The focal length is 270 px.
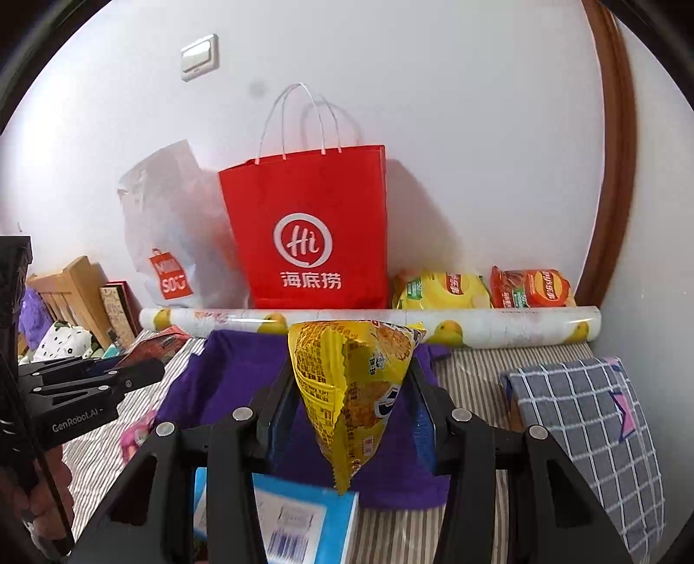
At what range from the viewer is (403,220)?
0.448m

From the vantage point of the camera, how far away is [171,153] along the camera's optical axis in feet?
0.960

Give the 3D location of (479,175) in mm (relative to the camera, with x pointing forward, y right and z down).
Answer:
(383, 215, -202)

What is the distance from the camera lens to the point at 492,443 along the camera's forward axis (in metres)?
0.061

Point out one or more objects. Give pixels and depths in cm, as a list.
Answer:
- crinkled yellow foil snack bag (351, 390): 8.7 cm

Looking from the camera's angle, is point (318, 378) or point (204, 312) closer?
point (318, 378)

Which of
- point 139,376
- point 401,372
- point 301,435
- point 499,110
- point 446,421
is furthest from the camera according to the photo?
point 499,110

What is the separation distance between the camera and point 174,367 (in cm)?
37.2

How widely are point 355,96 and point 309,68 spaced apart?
3.69 inches

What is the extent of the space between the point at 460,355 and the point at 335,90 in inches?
18.05

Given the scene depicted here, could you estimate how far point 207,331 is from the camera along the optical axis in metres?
0.398

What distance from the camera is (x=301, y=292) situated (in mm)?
415

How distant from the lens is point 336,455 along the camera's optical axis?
3.35 inches

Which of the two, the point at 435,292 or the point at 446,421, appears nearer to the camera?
the point at 446,421

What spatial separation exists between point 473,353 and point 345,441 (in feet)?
1.114

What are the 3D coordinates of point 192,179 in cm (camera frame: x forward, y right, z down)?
(33.8, -25.4, -18.2)

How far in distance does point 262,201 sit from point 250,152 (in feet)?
0.511

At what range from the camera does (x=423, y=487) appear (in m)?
0.188
